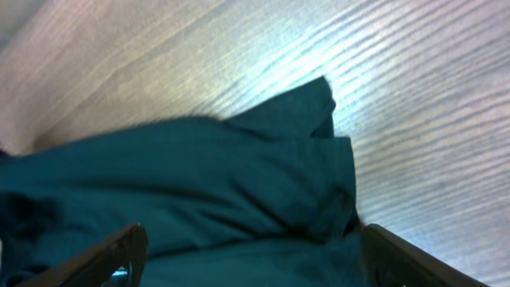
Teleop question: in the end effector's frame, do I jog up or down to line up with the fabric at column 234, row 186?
down
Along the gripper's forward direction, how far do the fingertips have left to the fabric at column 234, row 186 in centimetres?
18.4 centimeters
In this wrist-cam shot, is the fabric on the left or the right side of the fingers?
left
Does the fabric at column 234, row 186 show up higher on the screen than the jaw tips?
yes
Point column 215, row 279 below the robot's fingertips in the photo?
yes
